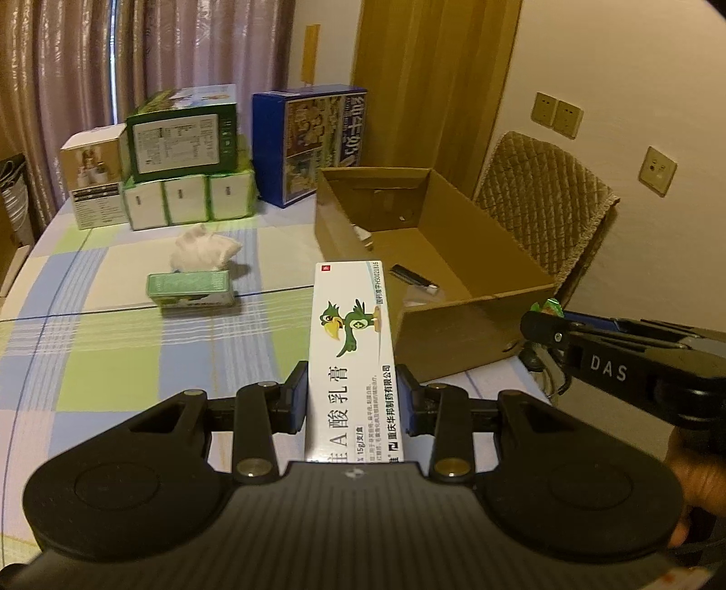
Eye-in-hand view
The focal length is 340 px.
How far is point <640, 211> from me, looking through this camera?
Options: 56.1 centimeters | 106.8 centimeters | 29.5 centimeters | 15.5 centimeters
56.1 centimeters
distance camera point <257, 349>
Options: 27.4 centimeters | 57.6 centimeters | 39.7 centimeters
39.7 centimeters
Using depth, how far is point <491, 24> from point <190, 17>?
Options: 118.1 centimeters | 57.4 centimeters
118.1 centimeters
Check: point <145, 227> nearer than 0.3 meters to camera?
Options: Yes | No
No
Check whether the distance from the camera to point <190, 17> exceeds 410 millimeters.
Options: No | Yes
Yes
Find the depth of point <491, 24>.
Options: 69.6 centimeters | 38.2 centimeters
69.6 centimeters
